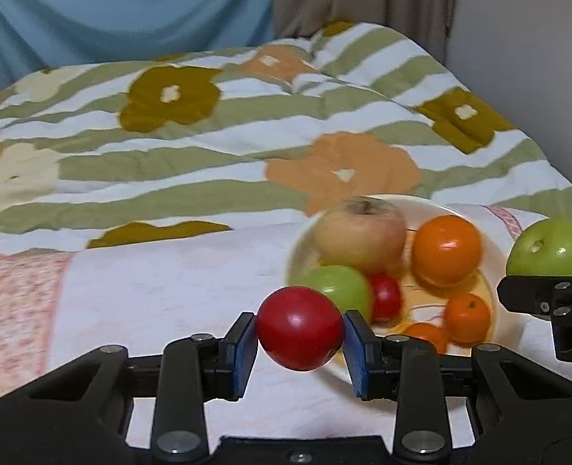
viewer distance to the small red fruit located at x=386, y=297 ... 30.1 cm
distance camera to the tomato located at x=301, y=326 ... 13.7 cm
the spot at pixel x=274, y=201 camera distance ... 69.7 cm
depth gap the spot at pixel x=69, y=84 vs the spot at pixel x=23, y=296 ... 66.6 cm
